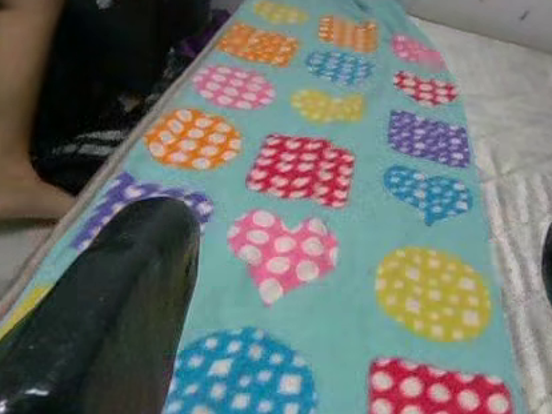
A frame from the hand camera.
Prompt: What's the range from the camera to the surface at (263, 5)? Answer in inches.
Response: Its depth is about 44.7 inches.

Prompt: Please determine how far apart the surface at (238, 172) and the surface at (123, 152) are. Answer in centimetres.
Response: It comes to 14.1 centimetres.

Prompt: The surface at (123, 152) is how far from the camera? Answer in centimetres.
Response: Around 69.1 centimetres.

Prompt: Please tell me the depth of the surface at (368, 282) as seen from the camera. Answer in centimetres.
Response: Roughly 58.3 centimetres.

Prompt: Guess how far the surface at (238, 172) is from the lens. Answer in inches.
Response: Maybe 27.6 inches.

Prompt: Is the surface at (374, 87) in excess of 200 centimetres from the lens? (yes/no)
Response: no

